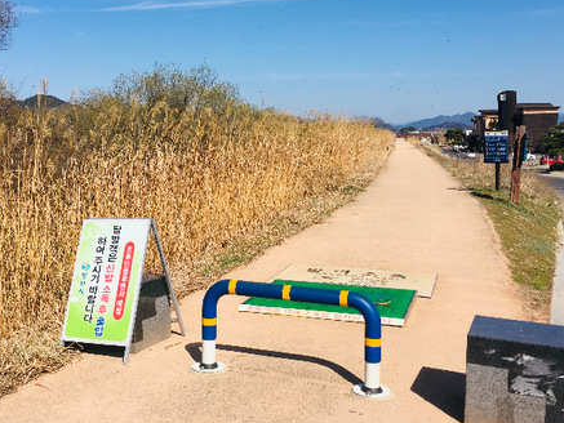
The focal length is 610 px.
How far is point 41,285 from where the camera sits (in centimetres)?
609

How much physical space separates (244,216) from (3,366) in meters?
6.49

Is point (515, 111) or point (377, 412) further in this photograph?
point (515, 111)

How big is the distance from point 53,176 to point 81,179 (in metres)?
0.37

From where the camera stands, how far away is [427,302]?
23.2 ft

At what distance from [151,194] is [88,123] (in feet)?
36.1

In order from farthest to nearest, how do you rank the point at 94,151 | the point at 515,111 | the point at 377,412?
the point at 515,111
the point at 94,151
the point at 377,412

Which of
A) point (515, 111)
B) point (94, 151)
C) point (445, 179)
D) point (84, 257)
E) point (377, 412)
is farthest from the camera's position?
point (445, 179)

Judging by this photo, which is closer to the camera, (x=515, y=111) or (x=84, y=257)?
(x=84, y=257)

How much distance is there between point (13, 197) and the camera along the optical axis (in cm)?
584

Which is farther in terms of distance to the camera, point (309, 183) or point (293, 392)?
point (309, 183)

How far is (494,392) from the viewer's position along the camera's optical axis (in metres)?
4.07

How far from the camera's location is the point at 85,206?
7169mm

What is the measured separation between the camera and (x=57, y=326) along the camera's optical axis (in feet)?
18.9

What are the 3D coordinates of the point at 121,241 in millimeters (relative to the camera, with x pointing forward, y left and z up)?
(5404, 1428, -271)

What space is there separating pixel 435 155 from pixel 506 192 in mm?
31869

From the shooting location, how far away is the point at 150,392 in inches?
180

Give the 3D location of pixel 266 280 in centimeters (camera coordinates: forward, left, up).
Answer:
(783, 20, -88)

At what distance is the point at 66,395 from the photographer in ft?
14.8

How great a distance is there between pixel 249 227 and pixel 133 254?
19.0 feet

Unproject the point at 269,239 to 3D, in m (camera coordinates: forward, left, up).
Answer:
(10.59, 0.23, -0.48)

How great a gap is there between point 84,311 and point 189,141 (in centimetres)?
503

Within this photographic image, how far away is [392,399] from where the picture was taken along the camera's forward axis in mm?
4528
